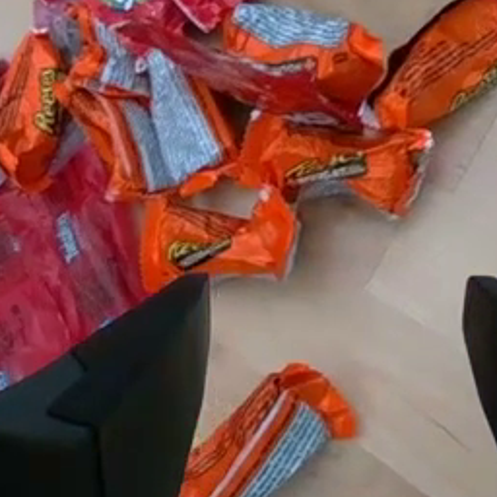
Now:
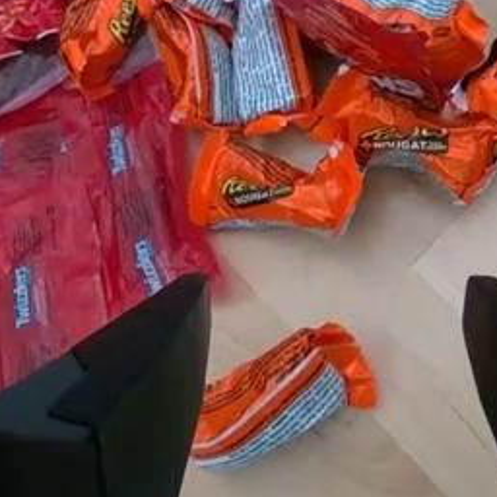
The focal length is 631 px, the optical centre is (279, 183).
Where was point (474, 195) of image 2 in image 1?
[406, 206]
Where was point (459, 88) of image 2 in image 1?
[366, 108]
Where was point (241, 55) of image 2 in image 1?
[161, 121]
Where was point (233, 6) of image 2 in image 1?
[146, 75]
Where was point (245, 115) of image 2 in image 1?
[177, 178]
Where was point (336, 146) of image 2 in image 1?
[266, 189]
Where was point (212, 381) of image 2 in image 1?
[198, 443]
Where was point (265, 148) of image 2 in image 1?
[204, 204]
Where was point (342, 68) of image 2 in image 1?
[254, 114]
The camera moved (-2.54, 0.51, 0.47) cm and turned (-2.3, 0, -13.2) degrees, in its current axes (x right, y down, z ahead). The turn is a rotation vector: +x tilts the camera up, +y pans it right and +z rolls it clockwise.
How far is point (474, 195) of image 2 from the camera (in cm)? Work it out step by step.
In image 1: (406, 206)
Lens distortion: small
Corrected for the turn = (406, 206) rotated by (2.3, 0, 13.2) degrees = (400, 209)
Parallax in x = 400 - 474 = -74 px
Pixels from centre = 400 - 279 = 121 px
Depth = (focal length * move right - pixels from centre * move ahead) / parallax = (631 * (-2.54) - 121 * 0.47) / (-74) = (-1602.74 - 56.87) / (-74) = -1659.61 / (-74) = 22.4 cm
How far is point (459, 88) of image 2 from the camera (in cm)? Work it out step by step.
In image 1: (366, 108)
Lens distortion: small
Corrected for the turn = (366, 108) rotated by (2.3, 0, 13.2) degrees = (384, 104)
Parallax in x = 384 - 459 = -75 px
Pixels from centre = 384 - 279 = 105 px
Depth = (focal length * move right - pixels from centre * move ahead) / parallax = (631 * (-2.54) - 105 * 0.47) / (-75) = (-1602.74 - 49.35) / (-75) = -1652.09 / (-75) = 22.0 cm
